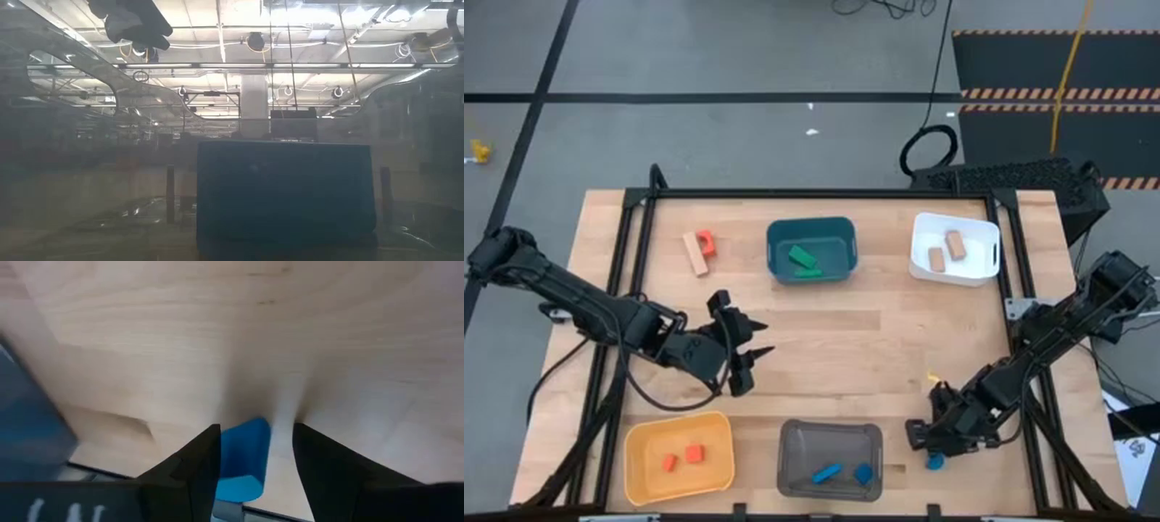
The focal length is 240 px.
**Question:** How far from the camera would you say the blue block seen at (243,453) is? I need it in inches. Spell it out.
**Answer:** four inches

**Question:** the spot at (94,337) or the spot at (452,324) nearer to camera
**Answer:** the spot at (452,324)

**Question:** the depth at the spot at (384,372)? I need it in inches. Spell it out.
**Answer:** three inches

**Question:** What's the z-distance of the spot at (231,324) from the camera? I need it in inches. Spell it out.
**Answer:** three inches

**Question:** Measure the straight-line distance from the blue block seen at (243,453) to the spot at (452,324). I need it in inches. Spell it out.
**Answer:** three inches

**Question:** What's the range from the camera to the spot at (361,358)? I need it in inches. Spell it out.
**Answer:** three inches

**Question:** What's the camera's distance to the spot at (245,365)? I need it in inches. Spell it out.
**Answer:** four inches

**Question:** Measure the straight-line distance from the spot at (94,337) to the spot at (384,372). I need it in inches. Spell it out.
**Answer:** four inches

